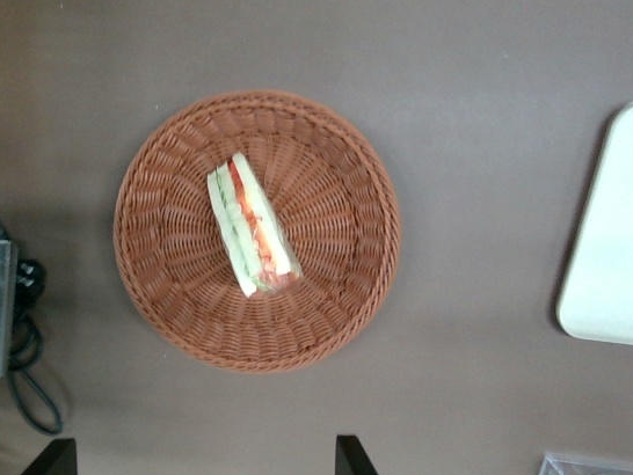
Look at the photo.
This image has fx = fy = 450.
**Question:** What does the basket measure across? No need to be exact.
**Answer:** approximately 29 cm

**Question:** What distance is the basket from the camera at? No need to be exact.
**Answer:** approximately 50 cm

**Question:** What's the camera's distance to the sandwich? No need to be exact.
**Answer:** approximately 41 cm

